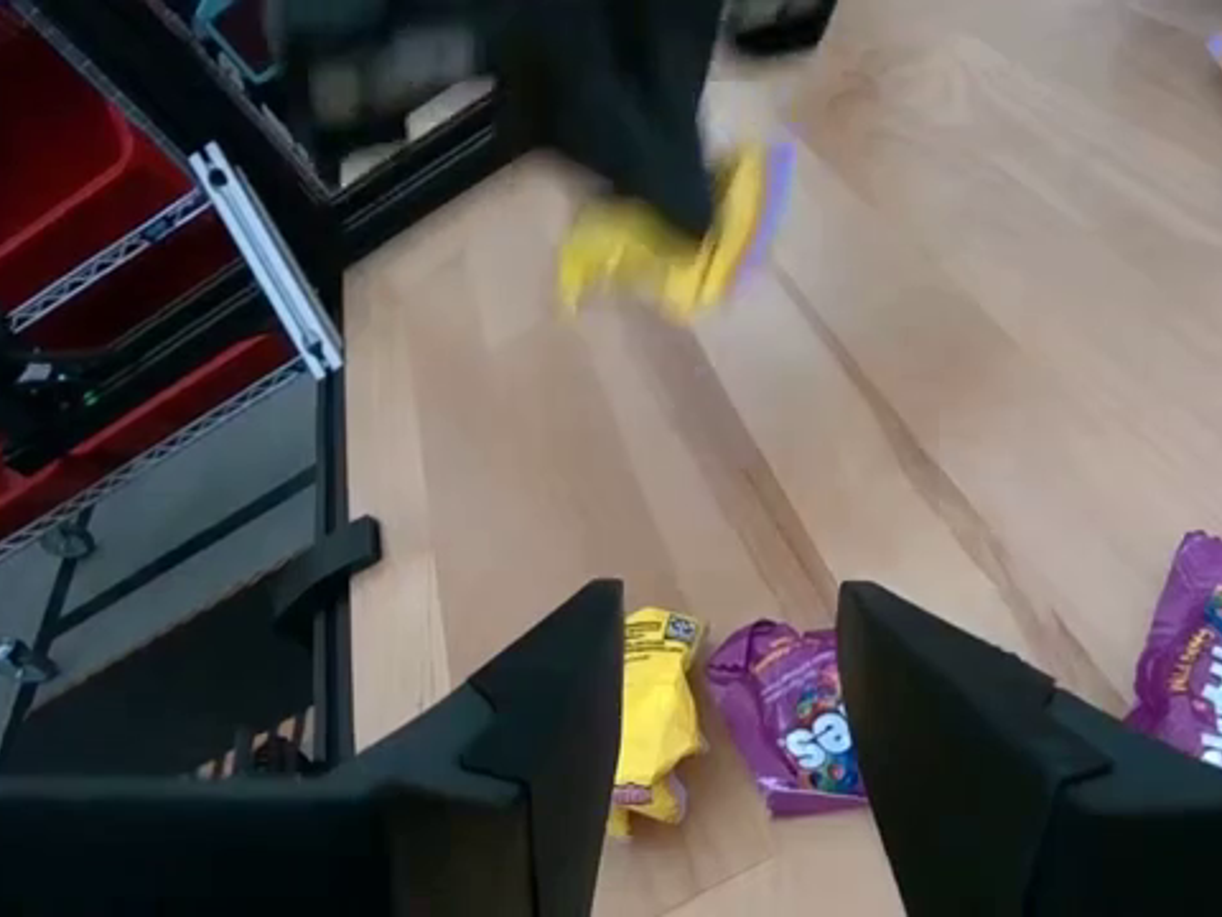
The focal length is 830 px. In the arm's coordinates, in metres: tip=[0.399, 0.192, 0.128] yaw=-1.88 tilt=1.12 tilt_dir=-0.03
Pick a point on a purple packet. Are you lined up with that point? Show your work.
Purple packet: at (787, 727)
Going straight down, the gripper lands at: (967, 844)
Offset right in the image ≈ -0.039 m
Offset up in the image ≈ 0.033 m
Image right, in the arm's axes = (cos(yaw), sin(yaw)) = (cos(-1.88), sin(-1.88)) = (-0.304, -0.953)
Image up, in the arm's axes = (-sin(yaw), cos(yaw)) = (0.953, -0.304)
Move = offset right * image right + offset up * image up = -0.039 * (-0.304, -0.953) + 0.033 * (0.953, -0.304) = (0.043, 0.027) m
Goal = tip + move = (0.399, 0.192) + (0.043, 0.027) = (0.442, 0.219) m
Length of the move = sqrt(0.043^2 + 0.027^2) = 0.051 m
Lined up (within 0.02 m)? 0.051 >= 0.02, so no
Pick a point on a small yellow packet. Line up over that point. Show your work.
Small yellow packet: at (655, 719)
Going straight down, the gripper lands at: (967, 844)
Offset right in the image ≈ -0.070 m
Offset up in the image ≈ 0.034 m
Image right, in the arm's axes = (cos(yaw), sin(yaw)) = (cos(-1.88), sin(-1.88)) = (-0.304, -0.953)
Image up, in the arm's axes = (-sin(yaw), cos(yaw)) = (0.953, -0.304)
Move = offset right * image right + offset up * image up = -0.070 * (-0.304, -0.953) + 0.034 * (0.953, -0.304) = (0.054, 0.056) m
Goal = tip + move = (0.399, 0.192) + (0.054, 0.056) = (0.453, 0.248) m
Length of the move = sqrt(0.054^2 + 0.056^2) = 0.078 m
Lined up before the move (within 0.02 m)? 0.078 >= 0.02, so no
